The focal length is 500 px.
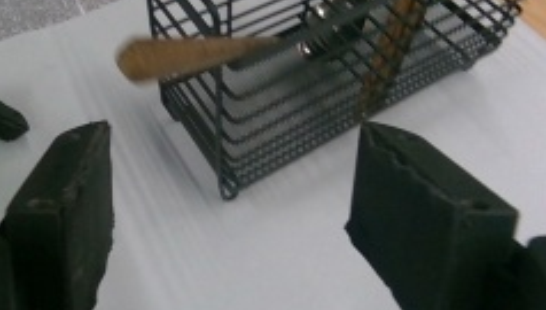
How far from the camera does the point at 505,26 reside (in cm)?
32.1

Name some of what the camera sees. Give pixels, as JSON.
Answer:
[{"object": "basket", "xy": [347, 28]}]

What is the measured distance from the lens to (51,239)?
0.066 m

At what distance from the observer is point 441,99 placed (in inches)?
13.53

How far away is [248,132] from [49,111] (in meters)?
0.130

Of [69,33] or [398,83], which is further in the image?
[69,33]

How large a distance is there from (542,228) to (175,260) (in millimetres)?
203

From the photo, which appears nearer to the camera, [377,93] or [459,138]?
[377,93]

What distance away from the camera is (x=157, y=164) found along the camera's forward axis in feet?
0.969

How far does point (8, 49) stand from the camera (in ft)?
1.067

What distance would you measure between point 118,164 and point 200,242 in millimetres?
70

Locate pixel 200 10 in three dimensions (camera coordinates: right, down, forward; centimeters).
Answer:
(-5.4, -10.8, 36.3)

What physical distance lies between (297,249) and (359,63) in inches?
5.09

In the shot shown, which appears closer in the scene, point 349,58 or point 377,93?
point 377,93

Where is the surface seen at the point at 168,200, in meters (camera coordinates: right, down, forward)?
(-0.061, 0.026, 0.284)

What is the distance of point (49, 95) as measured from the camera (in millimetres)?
311

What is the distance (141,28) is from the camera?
0.349 m

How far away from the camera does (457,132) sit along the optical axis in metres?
0.332
